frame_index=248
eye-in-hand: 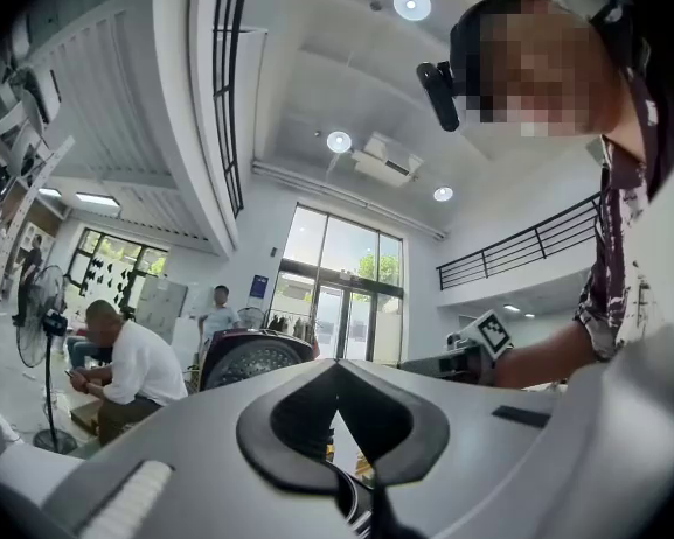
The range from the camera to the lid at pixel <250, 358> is 0.32 m.
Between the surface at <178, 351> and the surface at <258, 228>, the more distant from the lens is the surface at <258, 228>.
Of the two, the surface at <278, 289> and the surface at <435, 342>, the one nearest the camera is the surface at <278, 289>.
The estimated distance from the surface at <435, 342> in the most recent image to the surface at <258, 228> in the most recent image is 5.69 m.
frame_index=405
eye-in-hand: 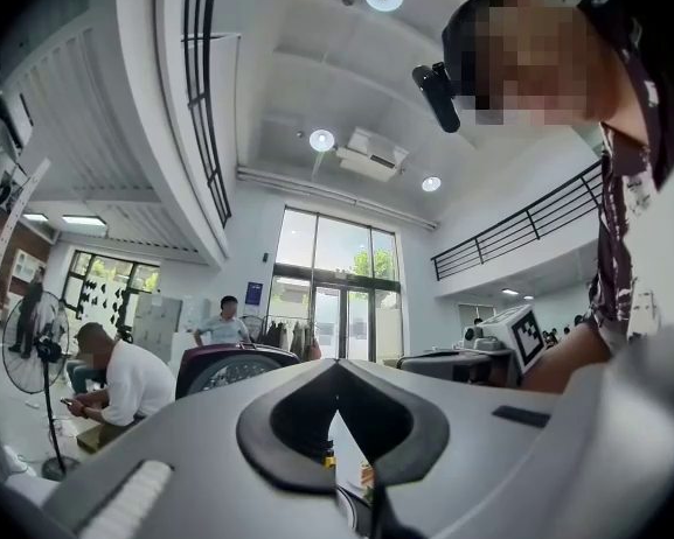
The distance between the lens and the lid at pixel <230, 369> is 0.27 m.
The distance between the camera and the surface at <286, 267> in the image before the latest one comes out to 3.94 m.
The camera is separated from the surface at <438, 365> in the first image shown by 0.22 m.
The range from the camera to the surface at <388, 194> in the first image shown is 5.30 m.
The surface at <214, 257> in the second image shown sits 2.74 m from the camera.
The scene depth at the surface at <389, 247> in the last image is 5.47 m.
